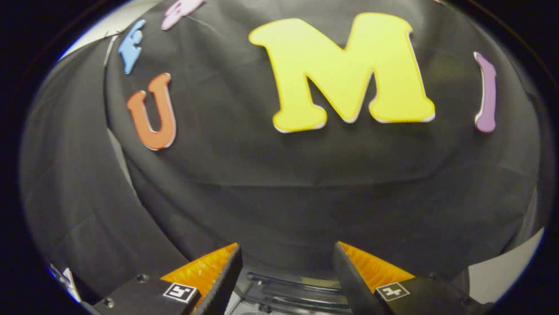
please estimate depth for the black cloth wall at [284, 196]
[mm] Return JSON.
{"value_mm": 486}
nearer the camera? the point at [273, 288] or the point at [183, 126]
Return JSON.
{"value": "point at [273, 288]"}
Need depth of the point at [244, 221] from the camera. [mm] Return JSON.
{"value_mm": 590}
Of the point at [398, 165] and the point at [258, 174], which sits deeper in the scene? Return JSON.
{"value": "point at [258, 174]"}
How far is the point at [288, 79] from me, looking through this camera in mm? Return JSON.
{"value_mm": 350}
